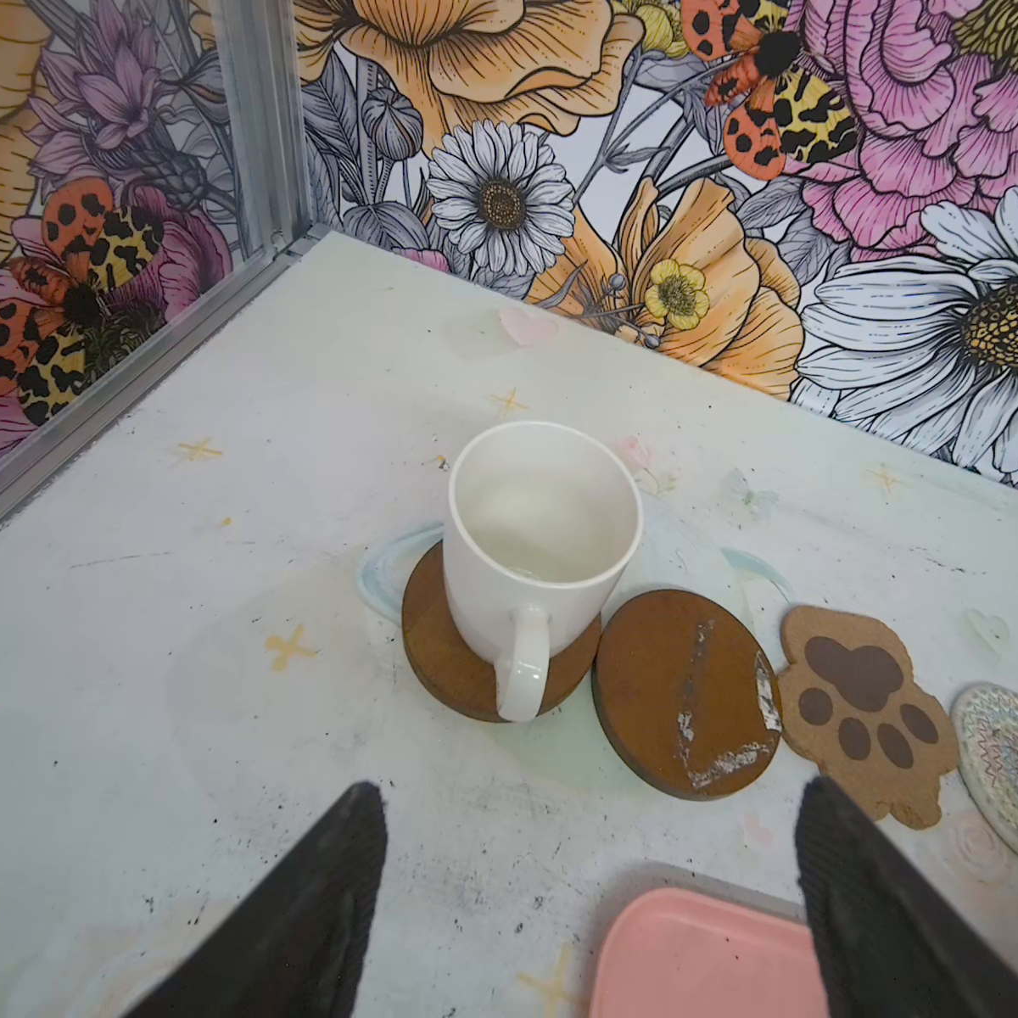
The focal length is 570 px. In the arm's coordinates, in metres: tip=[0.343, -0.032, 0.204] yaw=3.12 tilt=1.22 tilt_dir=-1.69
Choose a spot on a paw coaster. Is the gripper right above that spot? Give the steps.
Paw coaster: pixel (866, 723)
Going straight down, the gripper lands at: (464, 959)
Error right in the picture ≈ 0.218 m
Error up in the picture ≈ 0.107 m
Picture right, in the arm's axes = (cos(yaw), sin(yaw)) = (cos(3.12), sin(3.12)) = (-1.000, 0.022)
Picture up, in the arm's axes = (-sin(yaw), cos(yaw)) = (-0.022, -1.000)
Move = error right · picture right + error up · picture up = 0.218 · (-1.000, 0.022) + 0.107 · (-0.022, -1.000) = (-0.220, -0.102) m
New position = tip + move = (0.343, -0.032) + (-0.220, -0.102) = (0.123, -0.134) m
Length of the move = √((-0.220)² + (-0.102)²) = 0.242 m
Lined up (within 0.02 m)? 0.242 ≥ 0.02, so no
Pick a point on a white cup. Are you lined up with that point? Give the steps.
White cup: pixel (544, 511)
Going straight down, the gripper lands at: (464, 959)
Error right in the picture ≈ 0.009 m
Error up in the picture ≈ 0.161 m
Picture right, in the arm's axes = (cos(yaw), sin(yaw)) = (cos(3.12), sin(3.12)) = (-1.000, 0.022)
Picture up, in the arm's axes = (-sin(yaw), cos(yaw)) = (-0.022, -1.000)
Move = error right · picture right + error up · picture up = 0.009 · (-1.000, 0.022) + 0.161 · (-0.022, -1.000) = (-0.013, -0.161) m
New position = tip + move = (0.343, -0.032) + (-0.013, -0.161) = (0.330, -0.193) m
Length of the move = √((-0.013)² + (-0.161)²) = 0.162 m
Lined up (within 0.02 m)? 0.162 ≥ 0.02, so no
